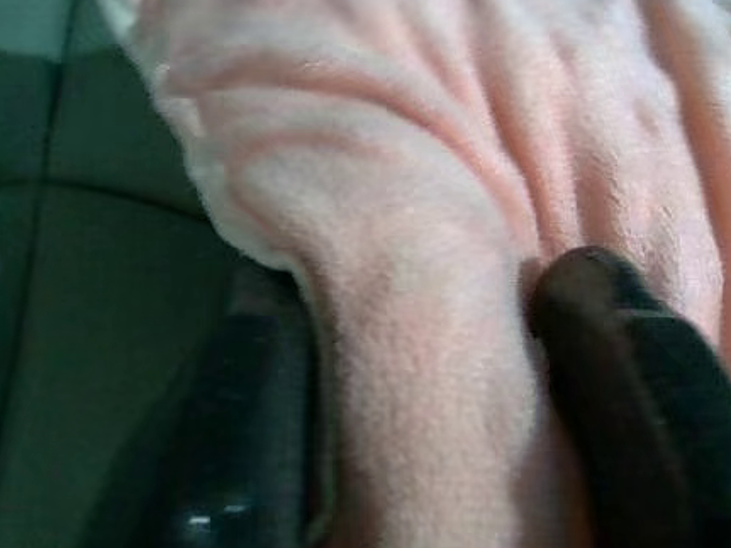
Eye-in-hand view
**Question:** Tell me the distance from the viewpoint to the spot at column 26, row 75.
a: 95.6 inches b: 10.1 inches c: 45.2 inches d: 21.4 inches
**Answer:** b

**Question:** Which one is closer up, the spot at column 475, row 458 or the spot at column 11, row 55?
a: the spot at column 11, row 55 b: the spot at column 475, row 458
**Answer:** b

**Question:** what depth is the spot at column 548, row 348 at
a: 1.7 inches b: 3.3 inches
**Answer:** b

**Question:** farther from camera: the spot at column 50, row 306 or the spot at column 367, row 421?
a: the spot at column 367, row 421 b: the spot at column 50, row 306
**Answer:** b

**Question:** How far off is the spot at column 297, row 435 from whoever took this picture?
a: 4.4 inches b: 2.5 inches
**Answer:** b

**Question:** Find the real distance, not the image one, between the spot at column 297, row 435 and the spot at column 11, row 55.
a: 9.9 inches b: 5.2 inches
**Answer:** a

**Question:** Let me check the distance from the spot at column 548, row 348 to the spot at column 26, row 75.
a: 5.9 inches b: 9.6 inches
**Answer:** b

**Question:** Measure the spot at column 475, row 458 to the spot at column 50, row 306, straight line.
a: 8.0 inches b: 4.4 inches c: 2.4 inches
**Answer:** a

